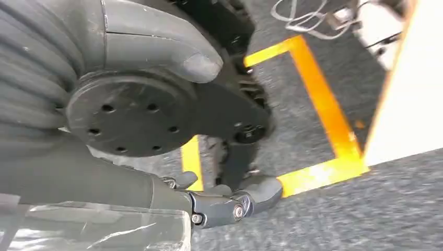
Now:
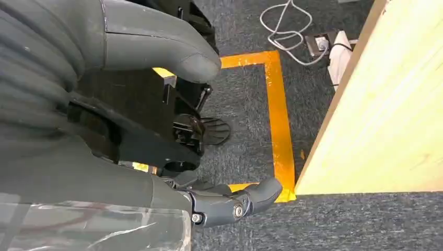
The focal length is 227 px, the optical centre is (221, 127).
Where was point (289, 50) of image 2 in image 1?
[313, 29]
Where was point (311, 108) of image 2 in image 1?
[354, 77]
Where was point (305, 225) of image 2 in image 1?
[389, 195]
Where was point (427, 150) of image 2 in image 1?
out of view
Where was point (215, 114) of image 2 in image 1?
hidden
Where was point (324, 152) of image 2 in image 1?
[399, 86]
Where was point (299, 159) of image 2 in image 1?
[357, 130]
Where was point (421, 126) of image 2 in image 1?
out of view
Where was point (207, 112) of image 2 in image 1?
hidden
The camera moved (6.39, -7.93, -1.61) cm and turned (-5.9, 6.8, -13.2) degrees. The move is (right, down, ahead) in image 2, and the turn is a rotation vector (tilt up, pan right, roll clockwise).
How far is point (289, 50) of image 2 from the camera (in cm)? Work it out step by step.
In image 1: (313, 29)
Lens distortion: small
Without the rotation = (313, 29) rotated by (5.9, -6.8, 13.2) degrees = (309, 27)
Disparity in y = 27 - 50 = -23 px
Pixels from centre = 27 - 127 = -100 px
Depth = (focal length * move down - pixels from centre * move ahead) / disparity = (227 * (-7.93) - (-100) * (-1.61)) / (-23) = (-1800.11 - 161) / (-23) = -1961.11 / (-23) = 85.3 cm
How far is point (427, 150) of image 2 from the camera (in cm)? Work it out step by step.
In image 1: out of view, so can't triangulate
Estimated depth ~ 35.3 cm
